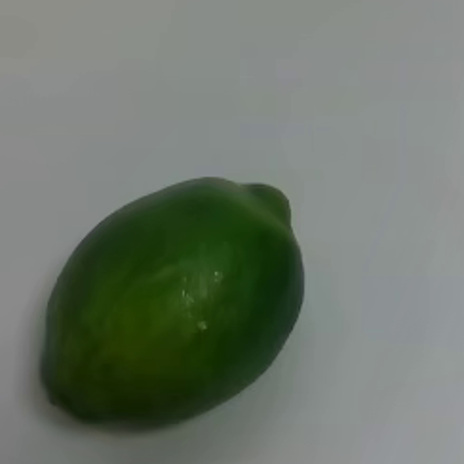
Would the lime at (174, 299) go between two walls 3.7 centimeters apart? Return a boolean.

False

